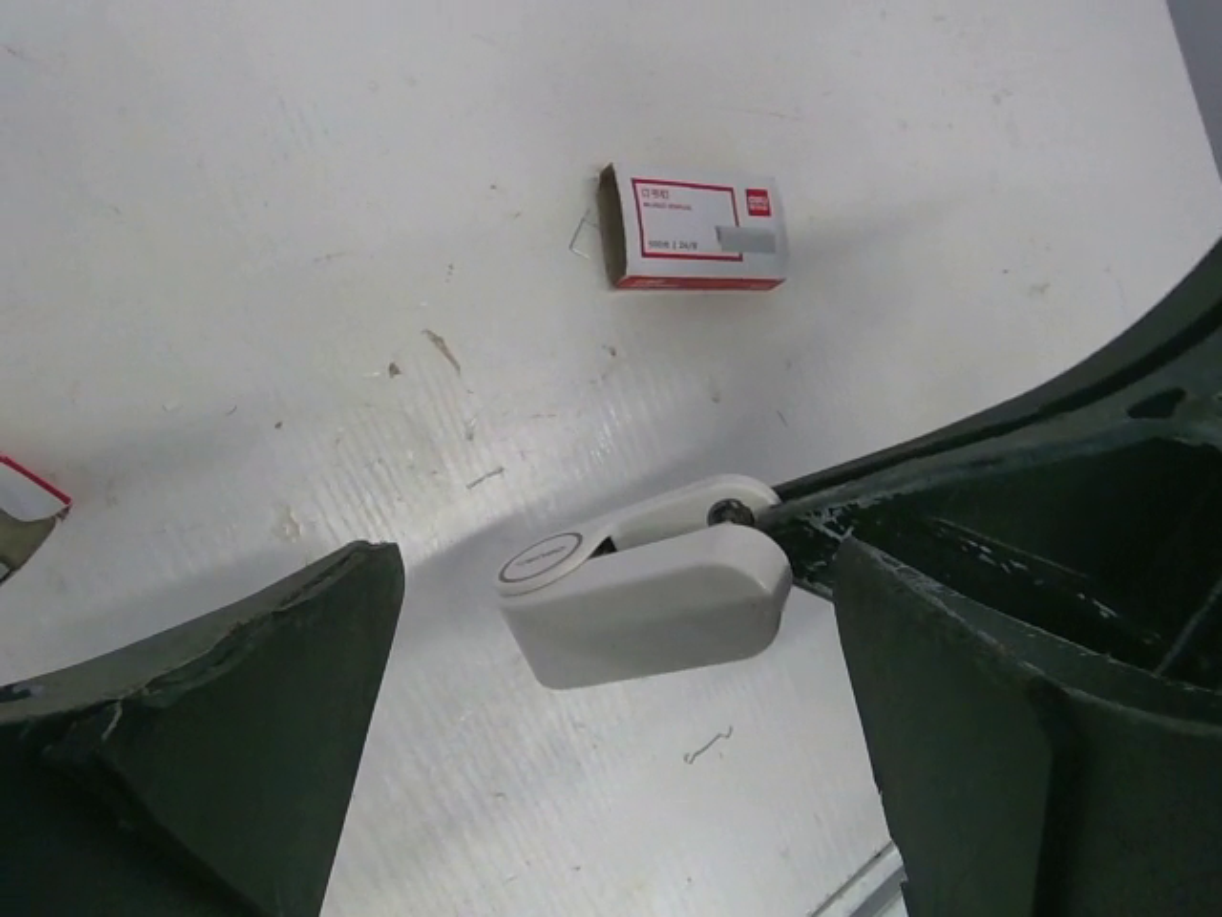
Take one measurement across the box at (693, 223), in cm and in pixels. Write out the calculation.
Actual size ≈ 4.0 cm
Edge pixels: (693, 170), (693, 289)
Apparent size = 289 - 170 = 119 px
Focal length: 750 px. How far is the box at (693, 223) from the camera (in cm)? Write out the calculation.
Distance from the camera = focal length × actual size / apparent size = 750 × 4.0 / 119 = 25.2 cm
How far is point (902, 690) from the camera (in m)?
0.113
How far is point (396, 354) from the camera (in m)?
0.220
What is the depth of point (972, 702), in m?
0.091
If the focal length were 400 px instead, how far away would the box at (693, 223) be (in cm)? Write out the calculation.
Distance from the camera = focal length × actual size / apparent size = 400 × 4.0 / 119 = 13.4 cm
